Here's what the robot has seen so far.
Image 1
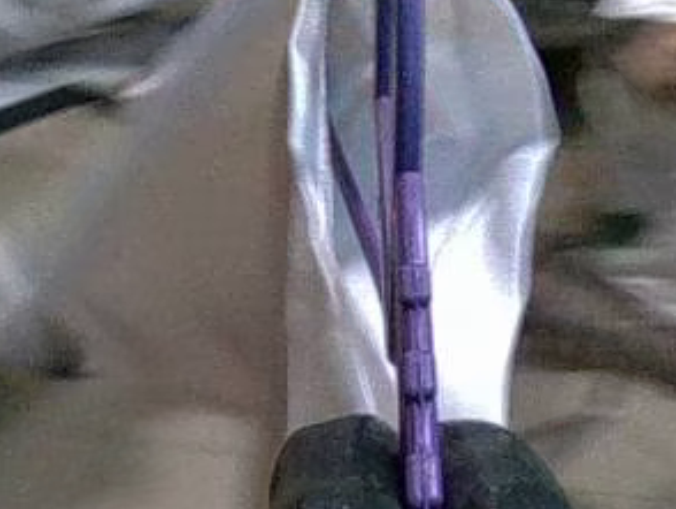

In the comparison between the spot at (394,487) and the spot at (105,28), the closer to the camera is the spot at (394,487).
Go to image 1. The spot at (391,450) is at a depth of 8.9cm.
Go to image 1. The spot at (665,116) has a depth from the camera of 92.7cm.
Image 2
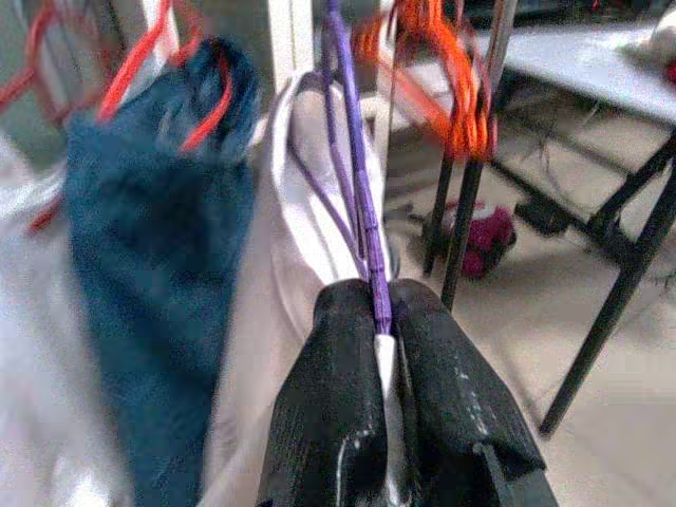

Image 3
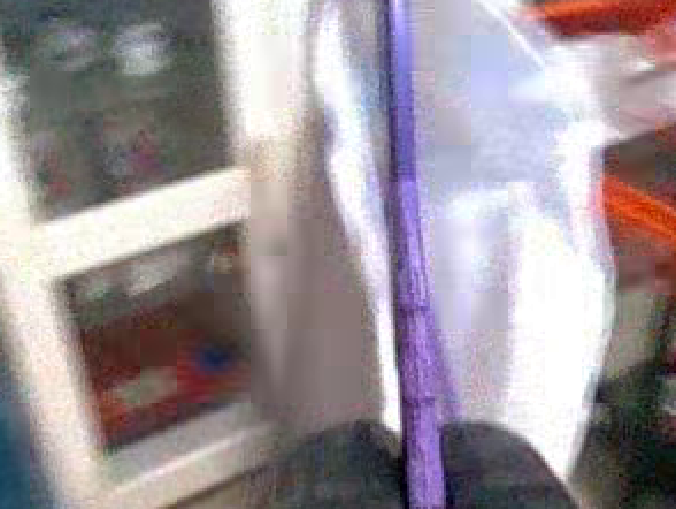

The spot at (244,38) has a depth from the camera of 95.3cm.
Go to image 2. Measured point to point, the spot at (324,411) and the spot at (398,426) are 1.4cm apart.
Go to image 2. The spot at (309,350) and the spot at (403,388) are 1.7cm apart.
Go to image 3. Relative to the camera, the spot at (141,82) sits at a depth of 92.0cm.
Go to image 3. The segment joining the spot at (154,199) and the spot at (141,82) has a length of 11.2cm.
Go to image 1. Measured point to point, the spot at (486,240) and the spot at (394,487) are 7.6cm apart.
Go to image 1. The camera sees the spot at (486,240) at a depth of 15.1cm.
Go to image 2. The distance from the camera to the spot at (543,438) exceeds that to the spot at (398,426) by 81.3cm.
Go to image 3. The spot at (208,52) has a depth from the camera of 95.7cm.
